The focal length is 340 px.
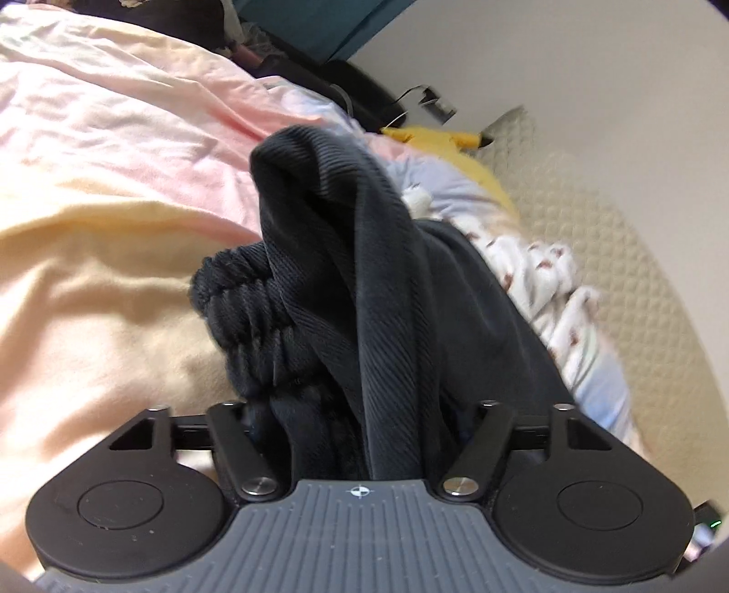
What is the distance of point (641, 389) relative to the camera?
0.725 m

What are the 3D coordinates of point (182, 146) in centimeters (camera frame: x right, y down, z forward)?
(-13.1, -12.1, 21.4)

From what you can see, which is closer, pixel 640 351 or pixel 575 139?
pixel 640 351

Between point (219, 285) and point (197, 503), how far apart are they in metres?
0.084

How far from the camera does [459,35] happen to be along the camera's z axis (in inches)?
43.23

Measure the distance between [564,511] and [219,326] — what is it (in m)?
0.115

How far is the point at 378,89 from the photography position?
49.69 inches

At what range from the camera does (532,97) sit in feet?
3.166

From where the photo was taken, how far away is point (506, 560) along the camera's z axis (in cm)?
4.0

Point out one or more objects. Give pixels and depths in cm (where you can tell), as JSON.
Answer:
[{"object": "dark ribbed garment", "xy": [346, 283]}, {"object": "yellow plush toy", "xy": [437, 137], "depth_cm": 77.3}, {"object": "white spotted fleece", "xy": [543, 274], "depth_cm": 40.5}, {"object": "quilted pillow", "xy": [605, 256], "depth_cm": 80.5}, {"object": "gathered waistband", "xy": [236, 291], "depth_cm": 11.9}]

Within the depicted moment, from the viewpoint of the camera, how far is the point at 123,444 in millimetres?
69

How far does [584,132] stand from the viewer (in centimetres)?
86.8

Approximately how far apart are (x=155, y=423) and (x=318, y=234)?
0.250 feet

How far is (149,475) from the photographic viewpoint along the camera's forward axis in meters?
0.057

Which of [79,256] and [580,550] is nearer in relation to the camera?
[580,550]

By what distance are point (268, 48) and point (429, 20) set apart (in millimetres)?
775

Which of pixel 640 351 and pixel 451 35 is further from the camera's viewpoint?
pixel 451 35

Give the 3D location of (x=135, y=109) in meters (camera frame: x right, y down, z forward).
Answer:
(-0.173, -0.155, 0.193)
